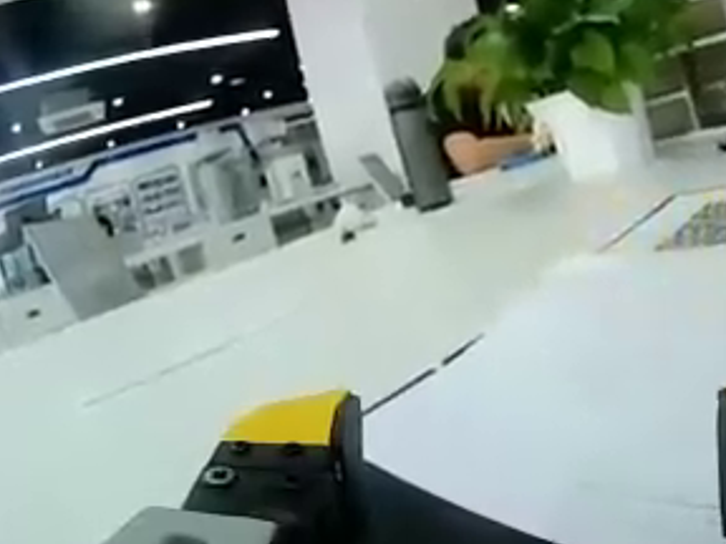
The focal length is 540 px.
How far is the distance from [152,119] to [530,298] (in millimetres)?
6313

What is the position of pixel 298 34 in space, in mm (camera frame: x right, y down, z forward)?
(-617, -1900, 4122)

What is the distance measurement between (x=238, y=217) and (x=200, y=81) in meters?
2.856

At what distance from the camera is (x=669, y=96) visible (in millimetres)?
706

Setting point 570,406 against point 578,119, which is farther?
point 578,119

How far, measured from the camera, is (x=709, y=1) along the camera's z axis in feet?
1.889

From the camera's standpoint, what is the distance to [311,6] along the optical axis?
382.7 centimetres

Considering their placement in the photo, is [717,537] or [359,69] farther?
[359,69]

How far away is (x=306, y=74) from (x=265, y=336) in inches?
160.78

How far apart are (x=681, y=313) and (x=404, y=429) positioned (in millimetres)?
139

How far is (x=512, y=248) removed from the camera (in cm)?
48.2

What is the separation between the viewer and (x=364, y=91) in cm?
354.7

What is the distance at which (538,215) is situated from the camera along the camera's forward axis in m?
0.577

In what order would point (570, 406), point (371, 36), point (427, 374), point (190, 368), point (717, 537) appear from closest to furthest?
point (717, 537), point (570, 406), point (427, 374), point (190, 368), point (371, 36)

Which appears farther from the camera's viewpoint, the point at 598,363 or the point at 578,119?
the point at 578,119

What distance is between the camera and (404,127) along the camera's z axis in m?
0.928

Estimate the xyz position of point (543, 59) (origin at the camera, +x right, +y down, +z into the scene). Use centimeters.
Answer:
(22.7, -27.4, 62.1)

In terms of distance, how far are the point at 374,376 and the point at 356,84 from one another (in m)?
3.566

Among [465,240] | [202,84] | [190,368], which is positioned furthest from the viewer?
[202,84]

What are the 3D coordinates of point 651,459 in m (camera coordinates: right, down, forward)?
(0.083, 0.063, 0.143)

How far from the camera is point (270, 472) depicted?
0.309 feet

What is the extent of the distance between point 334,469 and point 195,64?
6027 millimetres

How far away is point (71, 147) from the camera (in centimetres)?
575.8
